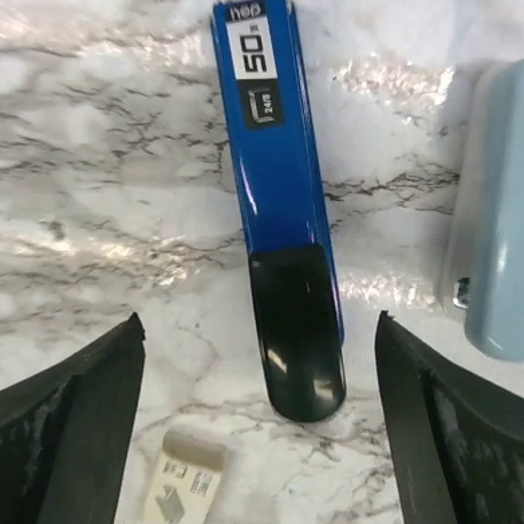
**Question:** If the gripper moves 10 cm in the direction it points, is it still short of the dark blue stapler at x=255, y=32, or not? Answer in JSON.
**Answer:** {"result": false}

